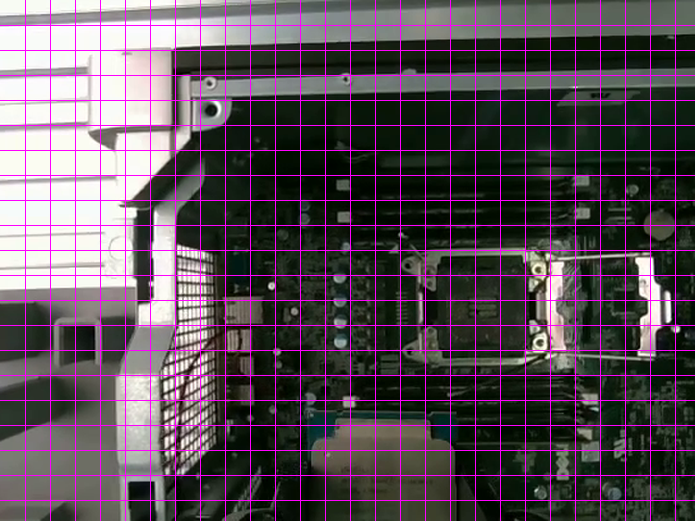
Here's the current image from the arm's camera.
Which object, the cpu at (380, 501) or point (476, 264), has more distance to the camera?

Point (476, 264) is the farther one.

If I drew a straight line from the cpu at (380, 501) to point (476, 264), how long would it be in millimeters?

It comes to 205 mm.

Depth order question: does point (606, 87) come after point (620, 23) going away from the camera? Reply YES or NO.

NO

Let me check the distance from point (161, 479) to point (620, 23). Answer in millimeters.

About 396 mm apart.

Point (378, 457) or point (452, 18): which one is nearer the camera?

Point (378, 457) is closer.

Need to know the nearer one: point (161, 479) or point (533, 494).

Point (161, 479), I think.

